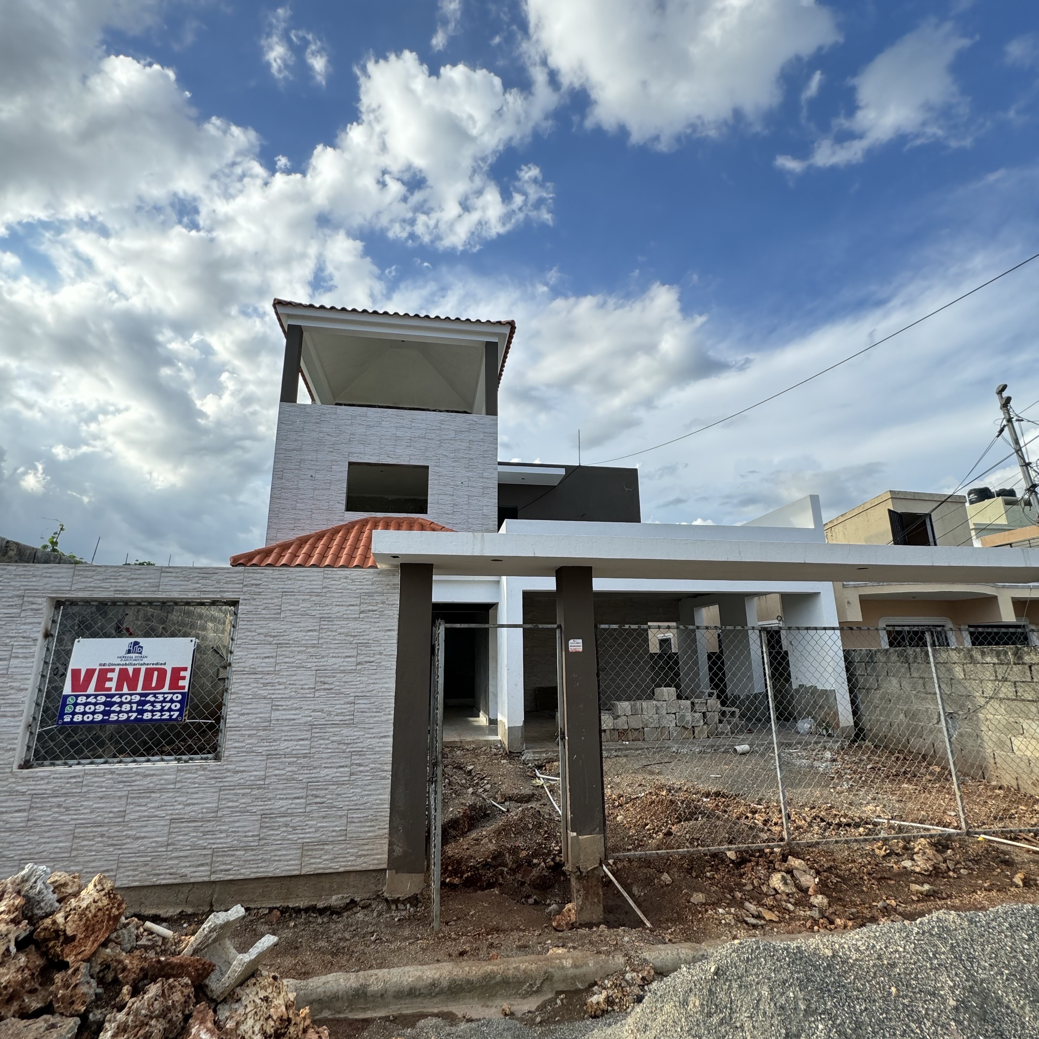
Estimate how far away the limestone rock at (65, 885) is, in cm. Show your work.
Endpoints: (52, 890), (80, 876)
Real size ≈ 15.7 cm
Apparent size = √((80 - 52)² + (890 - 876)²) = 31 px
Focal length ≈ 570 px
Distance from the camera = focal length · real size / apparent size = 570 · 15.7 / 31 = 288.7 cm
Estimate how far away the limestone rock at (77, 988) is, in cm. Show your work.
Endpoints: (77, 961), (77, 1015)
Real size ≈ 23.2 cm
Apparent size = 1015 - 961 = 54 px
Distance from the camera = focal length · real size / apparent size = 570 · 23.2 / 54 = 244.9 cm
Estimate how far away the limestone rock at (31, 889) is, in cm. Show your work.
Endpoints: (26, 865), (47, 916)
Real size ≈ 25.9 cm
Apparent size = √((47 - 26)² + (916 - 865)²) = 55 px
Distance from the camera = focal length · real size / apparent size = 570 · 25.9 / 55 = 268.4 cm
